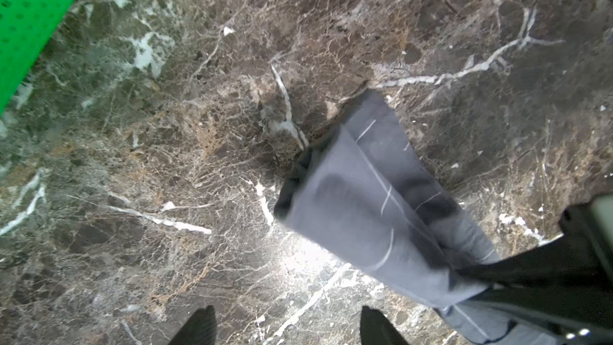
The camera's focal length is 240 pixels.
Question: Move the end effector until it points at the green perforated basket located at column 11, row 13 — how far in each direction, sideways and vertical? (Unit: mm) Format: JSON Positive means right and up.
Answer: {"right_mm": -146, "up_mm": 108}

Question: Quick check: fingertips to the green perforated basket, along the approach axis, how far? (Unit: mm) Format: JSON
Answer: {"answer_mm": 85}

